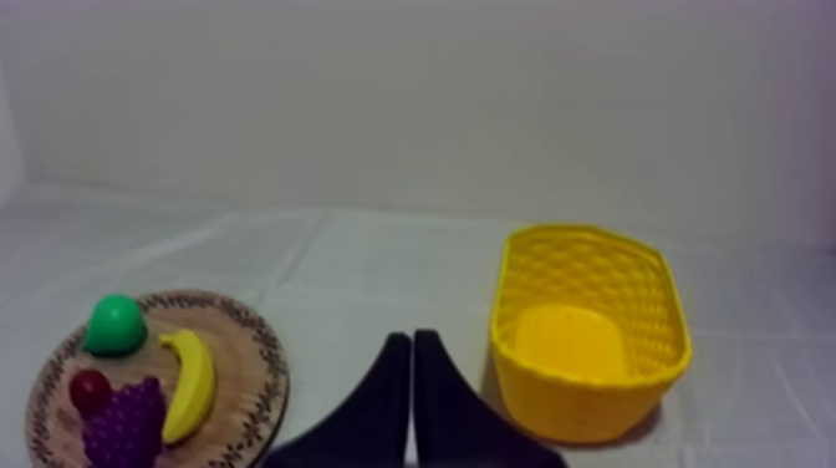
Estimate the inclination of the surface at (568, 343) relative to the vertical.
89 degrees
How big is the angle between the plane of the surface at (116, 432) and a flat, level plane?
21 degrees
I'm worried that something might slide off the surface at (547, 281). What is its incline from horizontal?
81 degrees
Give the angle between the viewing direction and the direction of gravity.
56 degrees
